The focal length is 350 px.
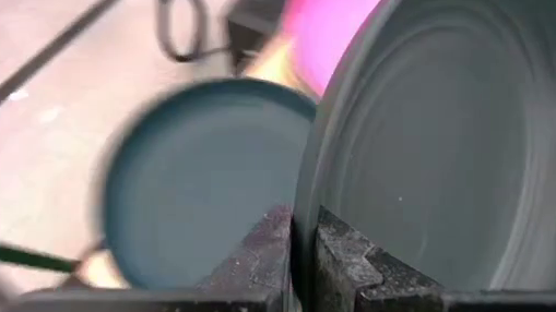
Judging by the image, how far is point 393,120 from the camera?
13.3 cm

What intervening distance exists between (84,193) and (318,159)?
1320mm

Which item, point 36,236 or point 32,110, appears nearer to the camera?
point 36,236

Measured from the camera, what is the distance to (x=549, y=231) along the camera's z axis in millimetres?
192

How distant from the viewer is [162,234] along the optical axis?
0.267 meters

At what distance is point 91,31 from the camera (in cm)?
148.2

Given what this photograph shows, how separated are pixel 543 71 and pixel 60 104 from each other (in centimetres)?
152.8

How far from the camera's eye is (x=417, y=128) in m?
0.141

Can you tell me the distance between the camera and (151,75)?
1.395m

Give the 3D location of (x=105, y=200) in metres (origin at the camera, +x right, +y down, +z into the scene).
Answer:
(-0.132, 0.034, 0.266)

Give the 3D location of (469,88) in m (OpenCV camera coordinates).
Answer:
(0.082, -0.029, 0.155)

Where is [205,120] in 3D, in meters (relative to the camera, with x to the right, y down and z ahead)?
(-0.061, -0.030, 0.296)

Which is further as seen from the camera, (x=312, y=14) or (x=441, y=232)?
(x=312, y=14)

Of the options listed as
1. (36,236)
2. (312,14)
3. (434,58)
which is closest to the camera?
(434,58)

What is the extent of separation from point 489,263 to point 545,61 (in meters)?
0.104

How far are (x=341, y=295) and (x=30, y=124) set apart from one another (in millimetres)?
1570

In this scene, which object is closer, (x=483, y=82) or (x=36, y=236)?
(x=483, y=82)

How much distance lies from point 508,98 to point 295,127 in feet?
0.513

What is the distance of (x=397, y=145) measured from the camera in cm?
13.6

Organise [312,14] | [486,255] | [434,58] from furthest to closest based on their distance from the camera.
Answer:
[312,14] → [486,255] → [434,58]

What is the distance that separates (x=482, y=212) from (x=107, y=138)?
4.377 ft

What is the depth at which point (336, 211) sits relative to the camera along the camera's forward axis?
118 mm

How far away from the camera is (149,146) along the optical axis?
0.949ft
